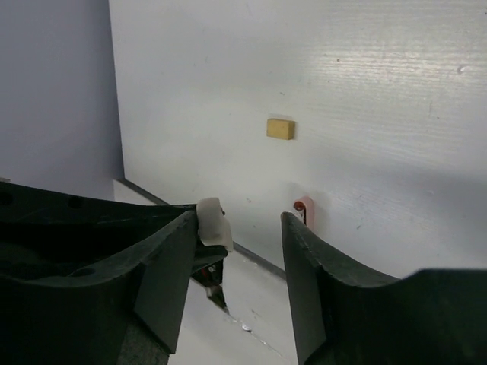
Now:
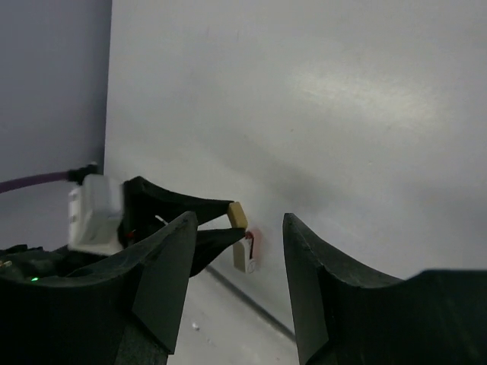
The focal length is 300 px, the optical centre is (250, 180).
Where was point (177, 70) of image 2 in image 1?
[185, 33]
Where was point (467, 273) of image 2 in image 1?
on the gripper
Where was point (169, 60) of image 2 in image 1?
[174, 25]
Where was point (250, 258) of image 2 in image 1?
hidden
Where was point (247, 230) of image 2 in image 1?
[296, 200]
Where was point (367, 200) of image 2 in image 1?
[461, 123]
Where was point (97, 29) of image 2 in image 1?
[95, 18]
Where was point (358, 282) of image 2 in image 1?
on the gripper
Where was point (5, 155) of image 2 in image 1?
[20, 166]
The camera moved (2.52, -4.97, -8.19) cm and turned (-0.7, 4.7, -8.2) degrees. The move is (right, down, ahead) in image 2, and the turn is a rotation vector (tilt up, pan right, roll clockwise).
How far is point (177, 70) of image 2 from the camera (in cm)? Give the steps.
Same point in image 1: (185, 33)
Lens distortion: small
Without the rotation = (185, 33) rotated by (0.7, -4.7, 8.2) degrees = (181, 16)
Parallax in y = 16 - 70 = -54 px
Pixels from centre = 16 - 180 = -164 px
Depth = (focal length * move down - pixels from centre * move ahead) / parallax = (300 * (-4.97) - (-164) * (-8.19)) / (-54) = (-1491 - 1343.16) / (-54) = -2834.16 / (-54) = 52.5 cm
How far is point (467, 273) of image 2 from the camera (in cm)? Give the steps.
Same point in image 1: it moves with the camera, so can't triangulate
Depth ~ 3.4 cm
